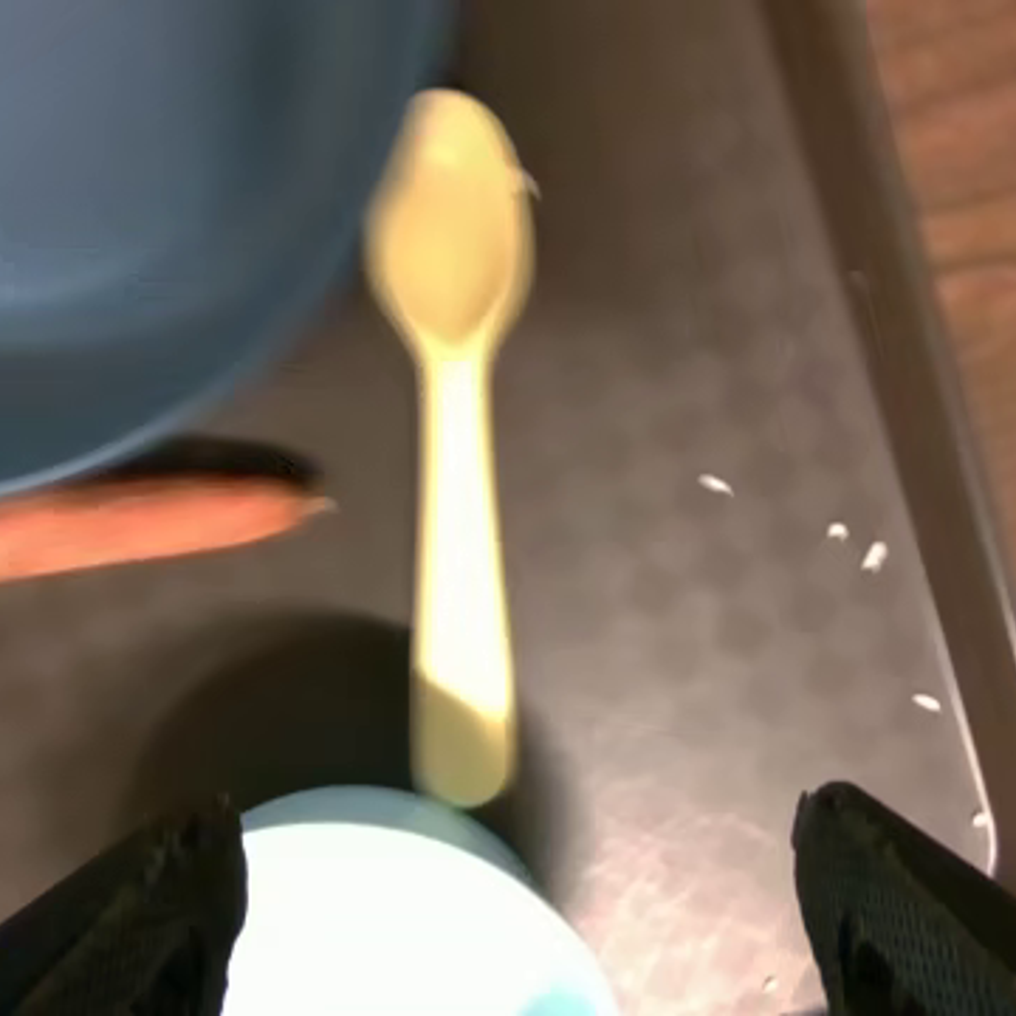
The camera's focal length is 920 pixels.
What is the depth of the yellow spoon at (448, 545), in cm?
20.8
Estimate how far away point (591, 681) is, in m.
0.222
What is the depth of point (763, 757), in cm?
22.6
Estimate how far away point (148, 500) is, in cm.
19.7
